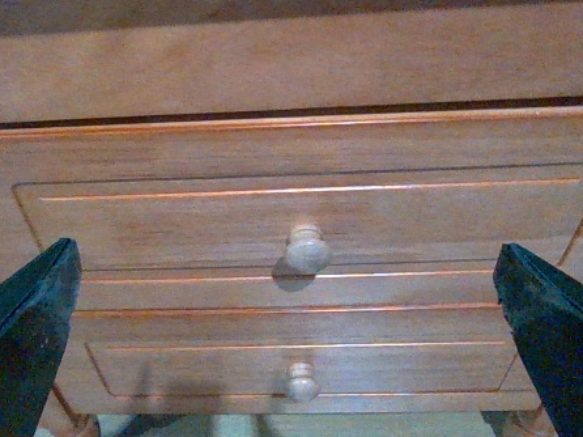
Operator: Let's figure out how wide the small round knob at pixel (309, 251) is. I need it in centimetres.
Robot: 2.1 cm
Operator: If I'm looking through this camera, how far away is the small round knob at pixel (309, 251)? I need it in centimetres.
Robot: 25.3 cm
